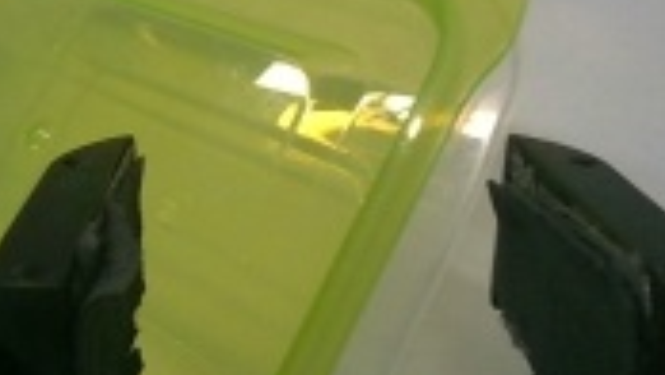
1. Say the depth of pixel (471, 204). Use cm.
It's about 16 cm away.
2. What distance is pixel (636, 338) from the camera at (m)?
It's 0.08 m away.
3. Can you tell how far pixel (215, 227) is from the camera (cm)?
About 18 cm.
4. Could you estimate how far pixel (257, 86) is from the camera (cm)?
Roughly 19 cm.
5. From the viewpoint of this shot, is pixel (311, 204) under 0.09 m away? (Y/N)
N
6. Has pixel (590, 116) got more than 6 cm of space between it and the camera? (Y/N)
Y
